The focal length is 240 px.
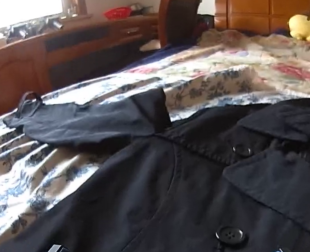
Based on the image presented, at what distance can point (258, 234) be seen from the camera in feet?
0.528

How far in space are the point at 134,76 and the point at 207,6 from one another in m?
1.402

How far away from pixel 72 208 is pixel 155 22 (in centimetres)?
188.4

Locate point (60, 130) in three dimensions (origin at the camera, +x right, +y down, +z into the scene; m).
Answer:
(-0.156, 0.002, 0.381)

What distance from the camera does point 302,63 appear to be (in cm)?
92.5

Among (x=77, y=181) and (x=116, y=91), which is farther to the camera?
(x=116, y=91)

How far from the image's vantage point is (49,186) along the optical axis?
10.27 inches

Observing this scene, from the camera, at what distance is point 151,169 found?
239mm

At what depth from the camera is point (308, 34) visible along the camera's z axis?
1171mm

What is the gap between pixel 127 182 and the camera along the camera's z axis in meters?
0.227

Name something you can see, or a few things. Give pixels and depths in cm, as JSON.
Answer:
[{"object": "floral quilt", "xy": [293, 72], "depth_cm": 73.6}, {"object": "black double-breasted coat", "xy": [196, 217], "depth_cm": 18.6}]

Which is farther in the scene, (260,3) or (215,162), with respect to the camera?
(260,3)

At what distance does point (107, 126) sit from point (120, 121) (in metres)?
0.023

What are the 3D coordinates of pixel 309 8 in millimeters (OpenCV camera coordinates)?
(1003, -878, 1254)

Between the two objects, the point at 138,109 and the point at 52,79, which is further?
the point at 52,79

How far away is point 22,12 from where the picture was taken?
1.409 metres

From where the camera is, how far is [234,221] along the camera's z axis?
0.584 feet

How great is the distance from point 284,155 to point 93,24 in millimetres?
1407
